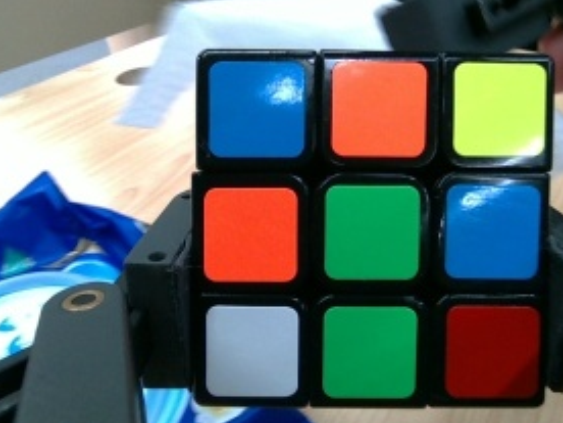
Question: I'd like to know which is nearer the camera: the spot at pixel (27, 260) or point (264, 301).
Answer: Point (264, 301).

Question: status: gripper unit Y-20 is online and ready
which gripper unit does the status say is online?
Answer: the status says unit Y-20 is online.

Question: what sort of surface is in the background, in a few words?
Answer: a light wood-look tabletop

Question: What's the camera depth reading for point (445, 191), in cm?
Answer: Roughly 7.2 centimeters.

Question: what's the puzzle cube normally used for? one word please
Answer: playing

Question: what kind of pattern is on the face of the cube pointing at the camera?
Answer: it's a three by three grid of coloured squares with black borders.

